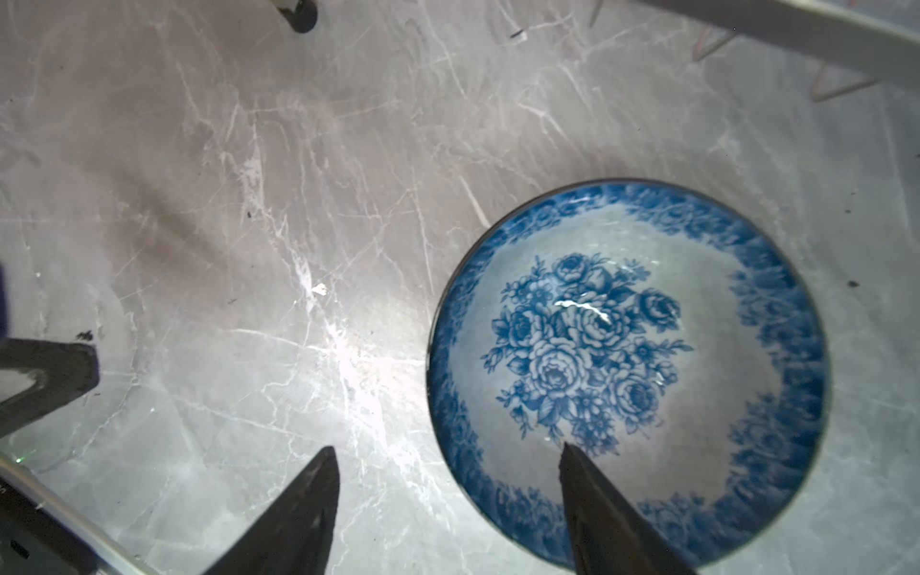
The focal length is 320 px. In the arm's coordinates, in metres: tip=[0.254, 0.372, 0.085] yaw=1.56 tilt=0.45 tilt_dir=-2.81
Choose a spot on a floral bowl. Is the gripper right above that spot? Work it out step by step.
Floral bowl: pixel (626, 373)
Spot straight below the gripper: (453, 435)
Offset right in the picture ≈ 0.071 m
Offset up in the picture ≈ 0.010 m
Picture right, in the arm's axes = (cos(yaw), sin(yaw)) = (cos(1.56), sin(1.56)) = (0.011, 1.000)
Picture up, in the arm's axes = (-sin(yaw), cos(yaw)) = (-1.000, 0.011)
Move = offset right × picture right + offset up × picture up = 0.071 × (0.011, 1.000) + 0.010 × (-1.000, 0.011) = (-0.009, 0.071) m
Target = tip + move = (0.254, 0.372) + (-0.009, 0.071) = (0.245, 0.443) m
Distance to move = √((-0.009)² + 0.071²) = 0.072 m
Lined up (within 0.02 m)? 0.072 ≥ 0.02, so no
